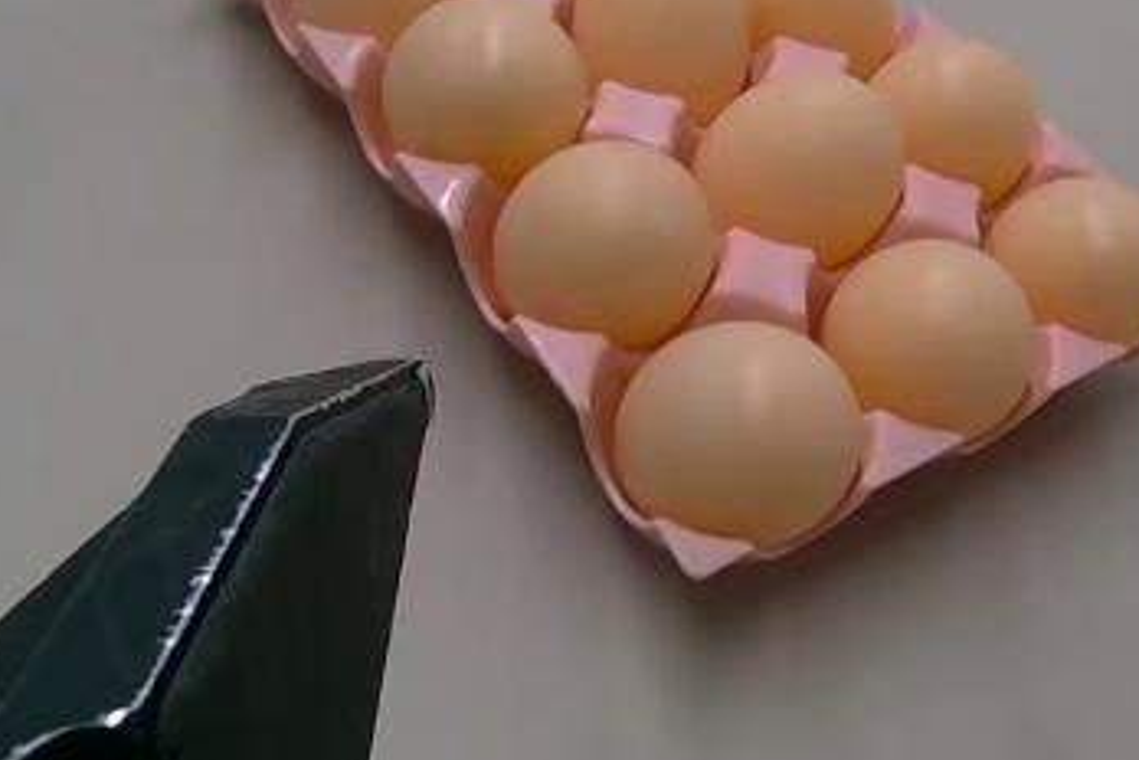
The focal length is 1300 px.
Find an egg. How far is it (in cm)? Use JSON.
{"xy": [741, 430], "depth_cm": 21.1}
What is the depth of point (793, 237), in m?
0.251
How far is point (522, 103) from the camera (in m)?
0.249
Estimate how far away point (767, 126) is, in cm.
25.2
